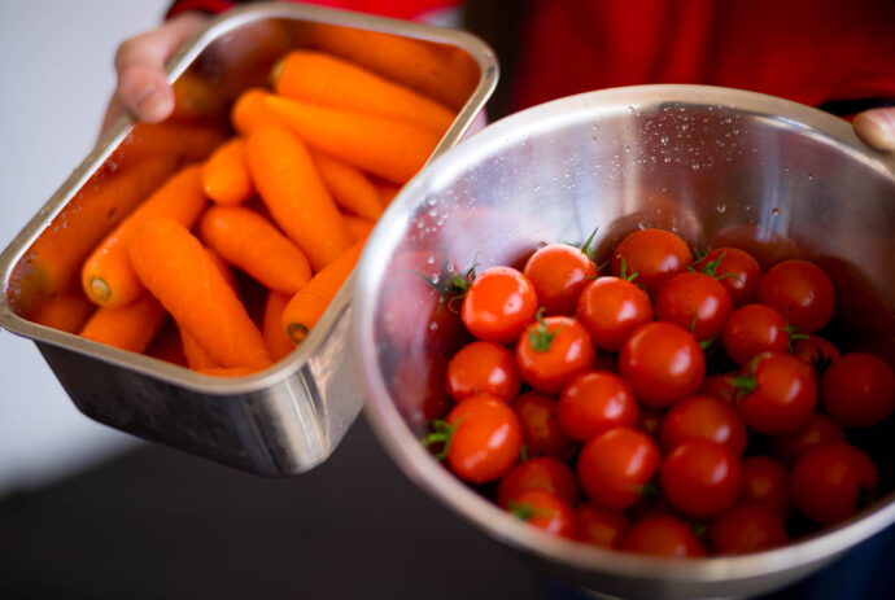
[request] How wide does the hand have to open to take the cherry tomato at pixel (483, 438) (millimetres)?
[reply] roughly 32 mm
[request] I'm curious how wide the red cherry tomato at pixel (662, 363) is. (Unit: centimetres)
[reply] The red cherry tomato at pixel (662, 363): about 3.0 cm.
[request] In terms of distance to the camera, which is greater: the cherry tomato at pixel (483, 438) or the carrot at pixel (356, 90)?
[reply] The carrot, by depth.
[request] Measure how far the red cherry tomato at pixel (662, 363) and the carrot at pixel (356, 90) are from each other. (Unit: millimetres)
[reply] Roughly 240 mm in a straight line.
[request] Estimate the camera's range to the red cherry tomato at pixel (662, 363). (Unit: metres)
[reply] 0.427 m.
